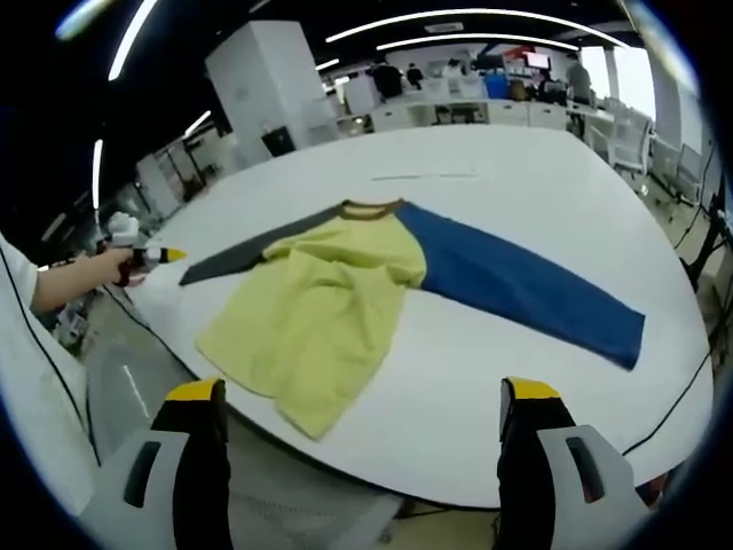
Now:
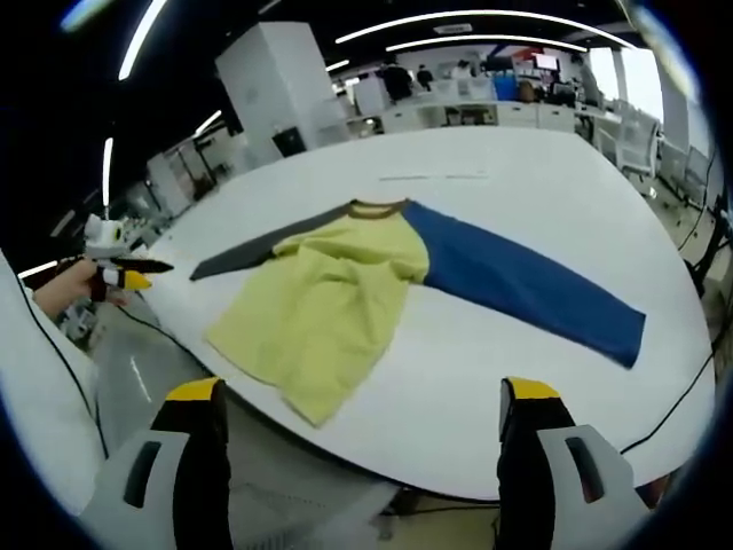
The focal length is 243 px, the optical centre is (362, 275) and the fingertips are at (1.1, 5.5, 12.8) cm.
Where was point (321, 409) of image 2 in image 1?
[319, 422]
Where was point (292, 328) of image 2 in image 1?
[286, 336]
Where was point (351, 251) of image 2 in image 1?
[344, 254]
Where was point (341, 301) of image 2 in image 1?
[336, 307]
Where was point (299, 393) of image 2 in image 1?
[296, 405]
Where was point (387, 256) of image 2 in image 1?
[382, 259]
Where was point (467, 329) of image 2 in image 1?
[467, 334]
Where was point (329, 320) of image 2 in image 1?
[324, 326]
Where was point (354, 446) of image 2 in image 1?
[353, 454]
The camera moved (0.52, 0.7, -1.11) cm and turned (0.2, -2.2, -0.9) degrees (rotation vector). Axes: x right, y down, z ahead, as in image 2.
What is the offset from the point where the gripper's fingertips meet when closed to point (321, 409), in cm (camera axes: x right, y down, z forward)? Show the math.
In image 1: (319, 422)
Lens distortion: too large to triangulate
Estimated depth: about 21.4 cm
Right of the camera: about -4.1 cm
Down from the camera: about 13.4 cm
Offset = (right, down, depth) - fingertips = (-4.1, 13.4, 21.4) - (1.1, 5.5, 12.8) = (-5.2, 7.9, 8.6) cm
If I closed now, would that point be between the fingertips? no
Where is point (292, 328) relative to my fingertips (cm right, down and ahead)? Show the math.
In image 1: (286, 336)
Lens distortion: small
Without the rotation = (286, 336) rotated by (-0.2, 2.2, 0.9) degrees = (295, 335)
Shift in y = 335 - 328 = 7 px, too small to triangulate
Estimated depth: about 30.6 cm
Right of the camera: about -9.2 cm
Down from the camera: about 7.0 cm
Offset = (right, down, depth) - fingertips = (-9.2, 7.0, 30.6) - (1.1, 5.5, 12.8) = (-10.3, 1.5, 17.8) cm
If I closed now, would that point be between the fingertips? no
